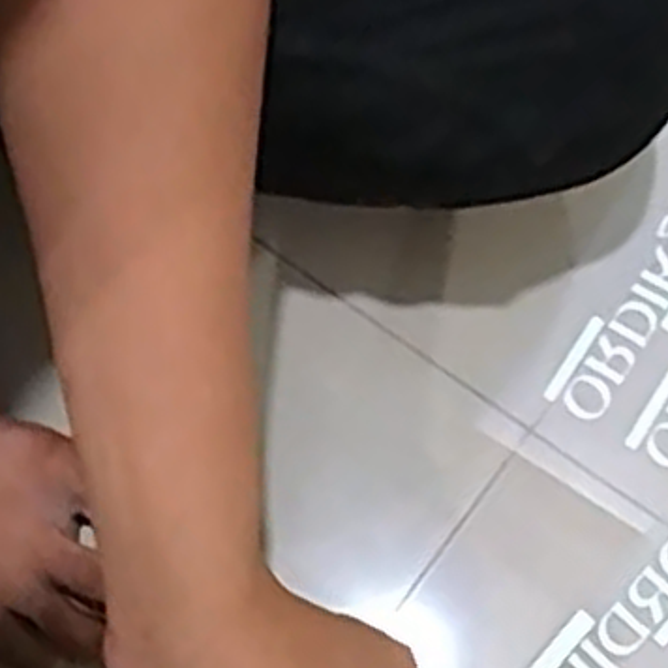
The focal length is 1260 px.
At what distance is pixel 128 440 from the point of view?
15.19 inches

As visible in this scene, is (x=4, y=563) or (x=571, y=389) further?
(x=571, y=389)

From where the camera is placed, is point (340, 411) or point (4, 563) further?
point (340, 411)

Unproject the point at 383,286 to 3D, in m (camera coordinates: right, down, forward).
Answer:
(0.022, -0.020, 0.557)

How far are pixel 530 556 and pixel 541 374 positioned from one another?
94mm

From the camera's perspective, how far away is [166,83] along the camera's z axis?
36.6 cm

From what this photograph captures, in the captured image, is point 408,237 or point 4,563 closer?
point 4,563

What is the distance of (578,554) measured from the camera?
567mm

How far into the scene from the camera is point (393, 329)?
21.54 inches

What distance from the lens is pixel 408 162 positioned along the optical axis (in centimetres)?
46.1

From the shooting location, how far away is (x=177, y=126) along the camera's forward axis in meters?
0.369

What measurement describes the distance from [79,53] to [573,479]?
0.882 ft

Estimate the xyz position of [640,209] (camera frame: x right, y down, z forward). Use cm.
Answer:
(13.7, -5.5, 56.7)

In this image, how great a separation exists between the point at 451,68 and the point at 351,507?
22.2 centimetres

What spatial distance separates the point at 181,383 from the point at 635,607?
0.225 meters

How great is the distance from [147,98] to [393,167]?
123 mm

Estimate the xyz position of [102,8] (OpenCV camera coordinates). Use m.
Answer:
(-0.064, -0.090, 0.364)

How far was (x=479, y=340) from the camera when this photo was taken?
54.4cm

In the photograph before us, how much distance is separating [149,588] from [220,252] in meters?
0.107

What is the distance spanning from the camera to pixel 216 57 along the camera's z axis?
0.368 m

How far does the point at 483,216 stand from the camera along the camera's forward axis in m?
0.570
